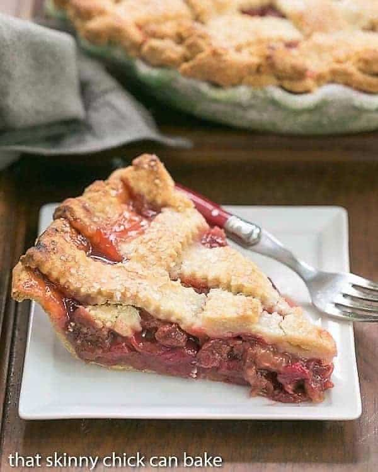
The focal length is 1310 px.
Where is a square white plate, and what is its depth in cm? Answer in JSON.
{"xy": [185, 395], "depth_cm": 58.7}
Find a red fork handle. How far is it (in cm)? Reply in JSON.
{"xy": [206, 207], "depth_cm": 63.9}
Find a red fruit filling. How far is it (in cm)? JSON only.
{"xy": [186, 351], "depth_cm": 59.1}
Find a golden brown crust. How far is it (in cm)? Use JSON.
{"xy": [156, 270], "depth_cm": 59.6}
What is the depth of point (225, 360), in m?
0.591
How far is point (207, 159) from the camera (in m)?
0.697
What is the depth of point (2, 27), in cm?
65.2
